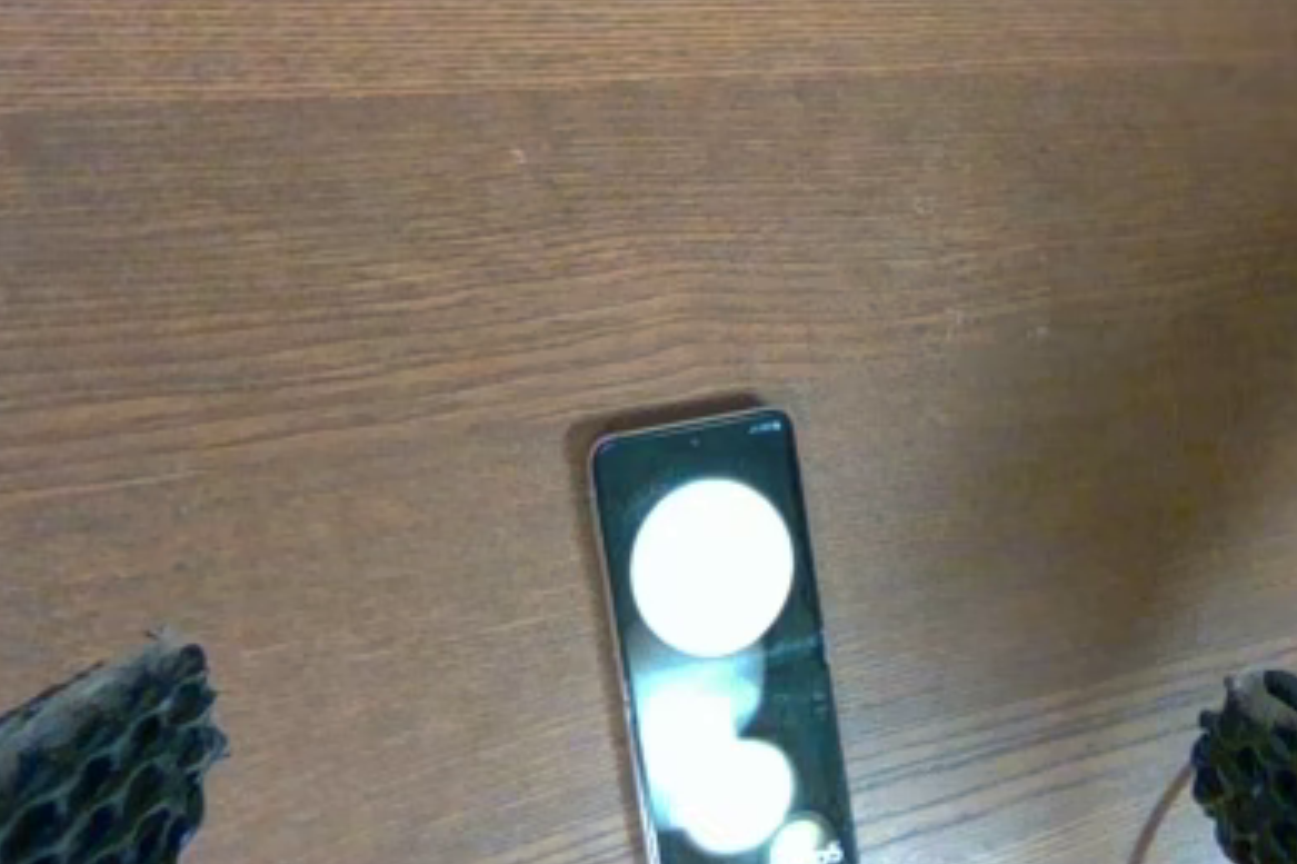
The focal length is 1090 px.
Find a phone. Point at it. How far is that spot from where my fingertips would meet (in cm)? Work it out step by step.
Where the fingertips would meet: at (720, 722), depth ≈ 9.5 cm
Phone: at (705, 538), depth ≈ 35.1 cm
Forward = object depth - fingertip depth = 35.1 - 9.5 = 25.6 cm
Right of the fingertips ≈ -0.8 cm
Down from the fingertips ≈ 3.1 cm
Straight-line distance = √(forward² + right² + down²) = √(25.6² + (-0.8)² + 3.1²) = 25.8 cm
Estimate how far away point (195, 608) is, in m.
0.300
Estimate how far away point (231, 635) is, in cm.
30.3
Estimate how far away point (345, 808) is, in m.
0.310
